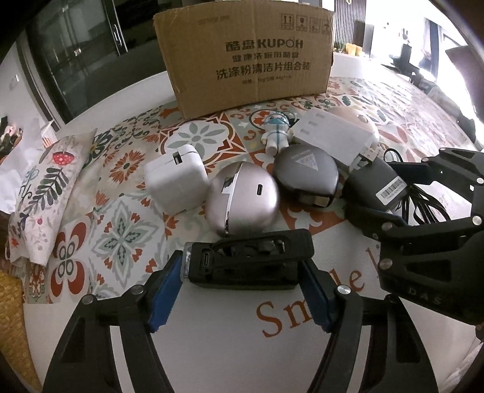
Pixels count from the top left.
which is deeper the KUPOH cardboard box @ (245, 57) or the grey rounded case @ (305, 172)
The KUPOH cardboard box
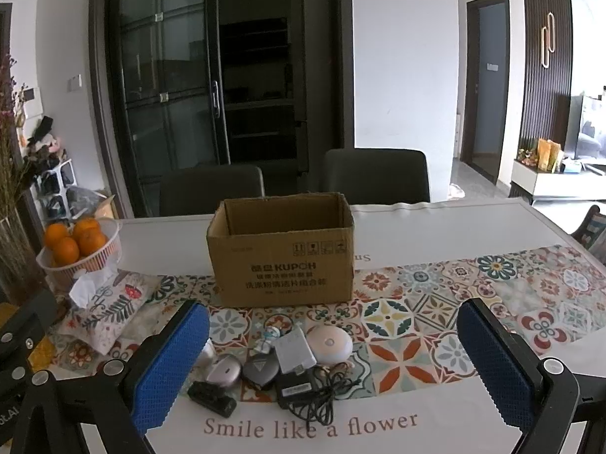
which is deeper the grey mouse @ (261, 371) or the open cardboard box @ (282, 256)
The open cardboard box
